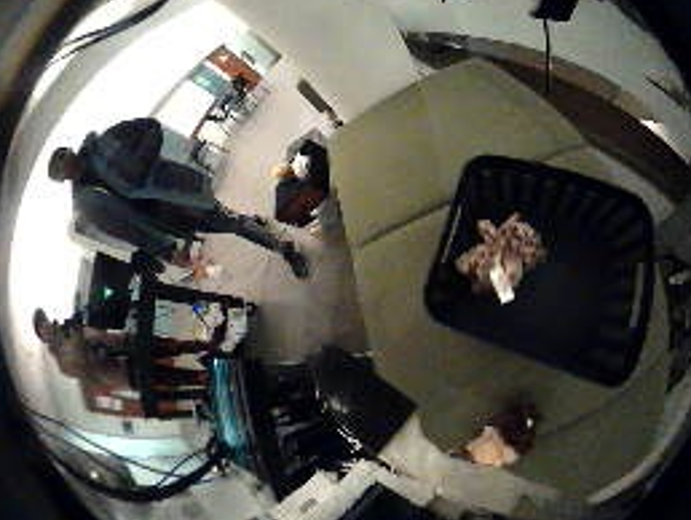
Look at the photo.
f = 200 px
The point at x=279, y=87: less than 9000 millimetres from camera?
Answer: yes
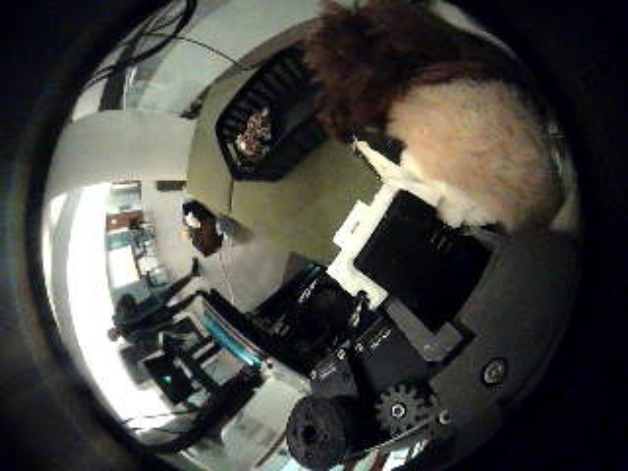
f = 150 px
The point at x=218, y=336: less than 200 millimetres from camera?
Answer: no
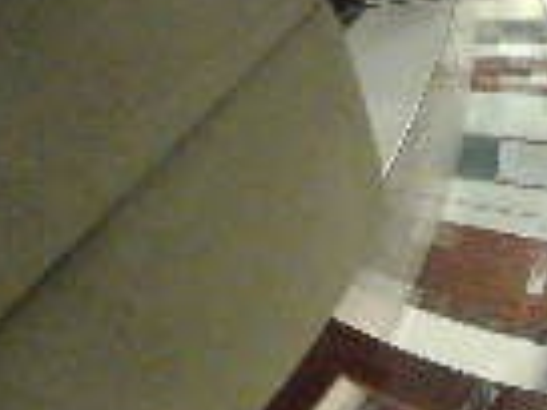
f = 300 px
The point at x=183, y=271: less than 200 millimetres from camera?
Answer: no
